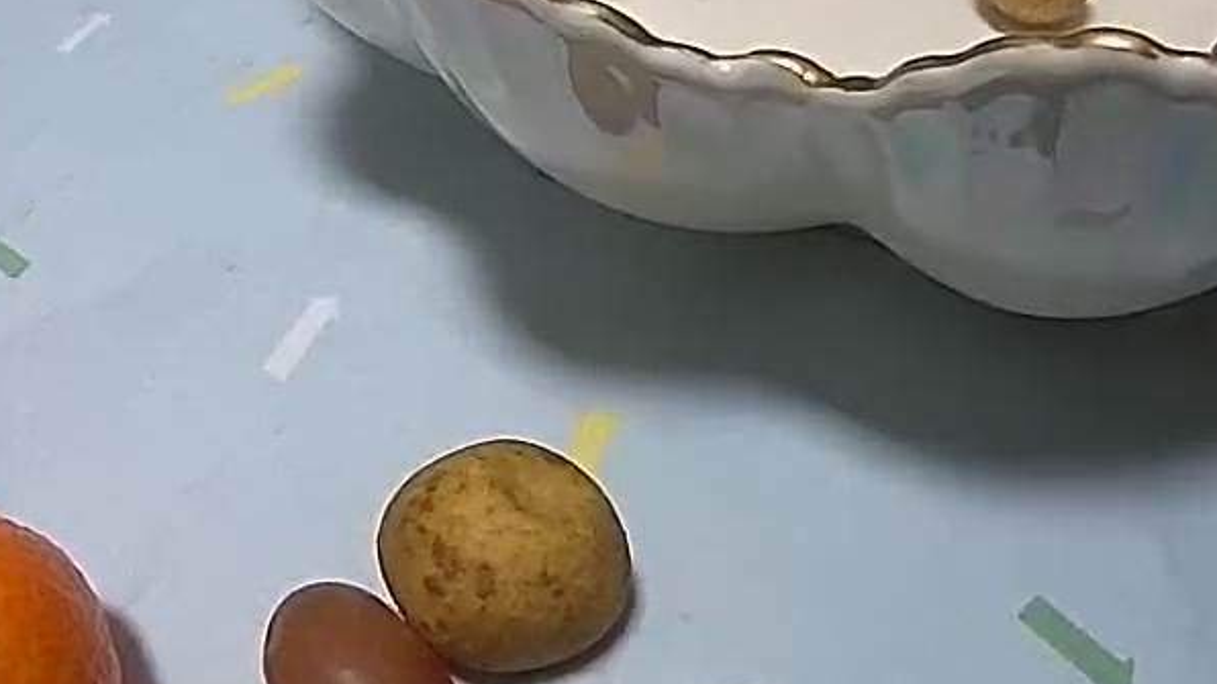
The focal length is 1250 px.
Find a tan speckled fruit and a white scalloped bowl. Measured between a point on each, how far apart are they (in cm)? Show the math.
Tan speckled fruit: pixel (505, 560), depth ≈ 12.8 cm
White scalloped bowl: pixel (664, 82), depth ≈ 11.7 cm
Offset across the image ≈ 5.0 cm
Depth offset = 12.8 - 11.7 = 1.1 cm
Distance = √(offset across the image² + depth offset²) = √(5.0² + 1.1²) = 5.1 cm
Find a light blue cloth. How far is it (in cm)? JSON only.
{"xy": [64, 229], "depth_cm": 19.1}
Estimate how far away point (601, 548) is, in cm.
13.5
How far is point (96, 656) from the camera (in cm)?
12.5
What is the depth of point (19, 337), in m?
0.176
